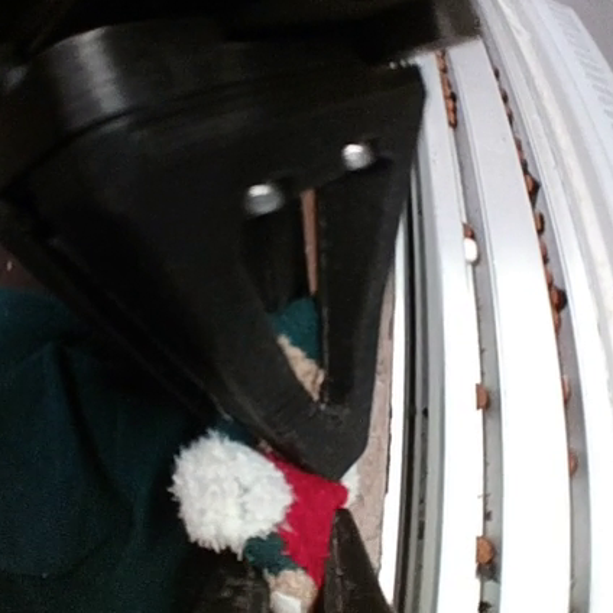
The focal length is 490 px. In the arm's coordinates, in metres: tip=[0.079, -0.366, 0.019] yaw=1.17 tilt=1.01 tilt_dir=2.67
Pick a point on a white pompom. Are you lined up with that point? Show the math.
White pompom: pixel (234, 496)
Where the gripper would land if it went straight down: (290, 531)
Offset right in the image ~ -0.012 m
Offset up in the image ~ 0.003 m
Image right, in the arm's axes = (cos(yaw), sin(yaw)) = (cos(1.17), sin(1.17)) = (0.390, 0.921)
Image up, in the arm's axes = (-sin(yaw), cos(yaw)) = (-0.921, 0.390)
Move = offset right * image right + offset up * image up = -0.012 * (0.390, 0.921) + 0.003 * (-0.921, 0.390) = (-0.007, -0.010) m
Target = tip + move = (0.079, -0.366) + (-0.007, -0.010) = (0.072, -0.376) m
Distance to move = sqrt((-0.007)**2 + (-0.010)**2) = 0.012 m
Lined up (within 0.02 m)? 0.012 < 0.02, so yes
